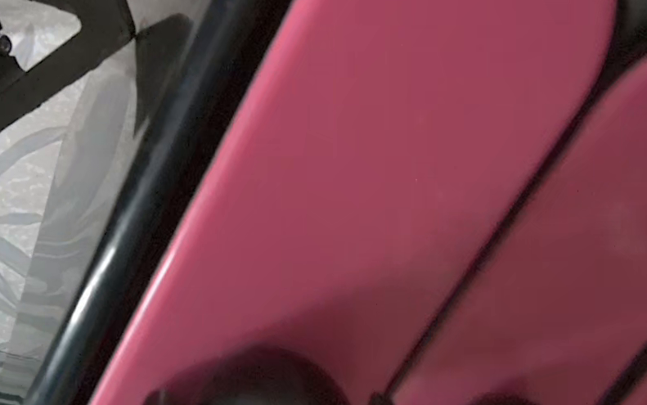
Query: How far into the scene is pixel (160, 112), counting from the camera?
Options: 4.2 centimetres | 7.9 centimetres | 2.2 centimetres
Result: 7.9 centimetres
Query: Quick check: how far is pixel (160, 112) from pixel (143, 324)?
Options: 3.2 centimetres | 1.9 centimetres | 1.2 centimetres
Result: 3.2 centimetres
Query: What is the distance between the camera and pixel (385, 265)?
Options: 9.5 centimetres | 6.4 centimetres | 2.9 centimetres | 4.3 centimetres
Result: 9.5 centimetres
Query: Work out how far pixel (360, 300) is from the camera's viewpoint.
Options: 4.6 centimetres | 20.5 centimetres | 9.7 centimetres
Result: 9.7 centimetres
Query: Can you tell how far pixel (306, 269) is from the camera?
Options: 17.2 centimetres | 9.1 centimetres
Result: 9.1 centimetres
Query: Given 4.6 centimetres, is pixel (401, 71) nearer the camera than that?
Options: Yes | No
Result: No
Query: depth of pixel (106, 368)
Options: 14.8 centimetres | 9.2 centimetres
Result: 9.2 centimetres
